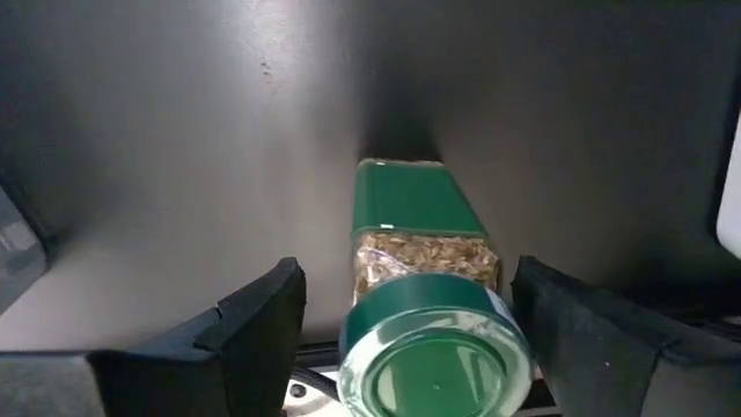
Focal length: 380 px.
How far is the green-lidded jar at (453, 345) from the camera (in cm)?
8.3
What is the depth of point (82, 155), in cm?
16.5
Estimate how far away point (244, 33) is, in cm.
14.6
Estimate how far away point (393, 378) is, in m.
0.081
